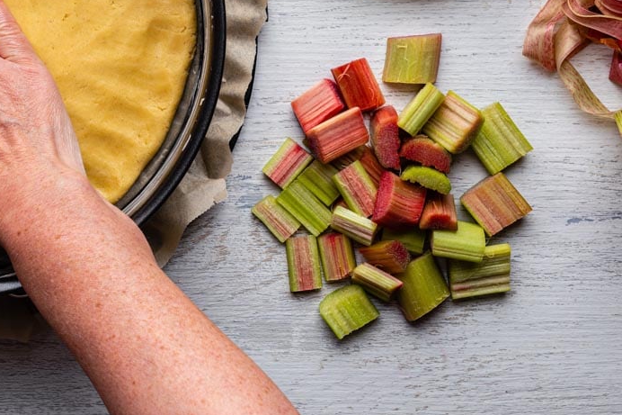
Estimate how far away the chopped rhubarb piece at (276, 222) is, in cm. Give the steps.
Edge pixels: (259, 201), (292, 236)
Real span ≈ 2.7 cm
Span in the image = sqrt((292 - 259)^2 + (236 - 201)^2) = 48 px
Focal length ≈ 1640 px
Depth = focal length * real span / span in the image = 1640 * 2.7 / 48 = 92.2 cm
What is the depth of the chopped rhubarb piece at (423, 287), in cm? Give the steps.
Edge pixels: (408, 263), (434, 310)
Real span ≈ 3.0 cm
Span in the image = sqrt((434 - 408)^2 + (310 - 263)^2) = 54 px
Depth = focal length * real span / span in the image = 1640 * 3.0 / 54 = 91.1 cm
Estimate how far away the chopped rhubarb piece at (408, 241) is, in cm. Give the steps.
Edge pixels: (384, 229), (424, 250)
Real span ≈ 2.6 cm
Span in the image = sqrt((424 - 384)^2 + (250 - 229)^2) = 45 px
Depth = focal length * real span / span in the image = 1640 * 2.6 / 45 = 94.8 cm
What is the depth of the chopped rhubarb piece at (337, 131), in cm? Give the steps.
Edge pixels: (310, 148), (364, 121)
Real span ≈ 3.4 cm
Span in the image = sqrt((364 - 310)^2 + (148 - 121)^2) = 60 px
Depth = focal length * real span / span in the image = 1640 * 3.4 / 60 = 92.9 cm
